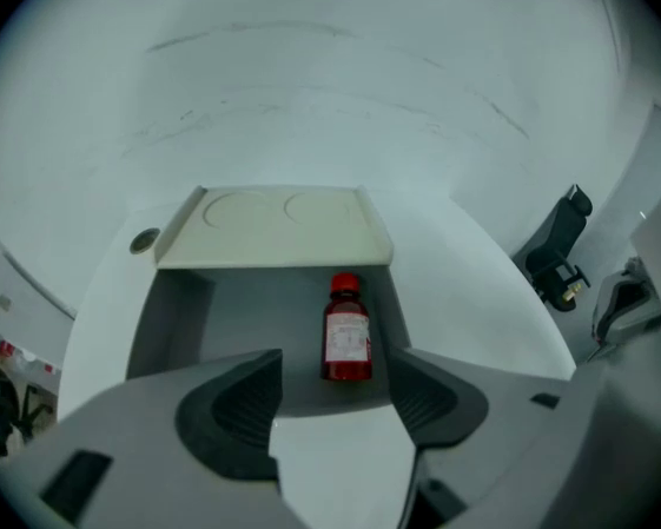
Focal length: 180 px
Q: How far from the open grey box at pixel x=180, y=317 is the beige lid at pixel x=273, y=226 (cm)? Format: JSON
A: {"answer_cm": 13.5}
Q: Which one is less deep in the scene, the beige lid at pixel x=273, y=226 or the point at x=338, y=121? Format: JSON
A: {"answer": "beige lid at pixel x=273, y=226"}
Q: Is the point at x=402, y=182 further away from the camera than the point at x=278, y=209? Format: JSON
A: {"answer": true}
Q: Is the point at x=304, y=158 more remote from the camera than the open grey box at pixel x=180, y=317? Format: JSON
A: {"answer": true}
Q: is the point at x=242, y=249 behind the point at x=321, y=182 depth-wise
Format: JSON
A: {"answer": false}
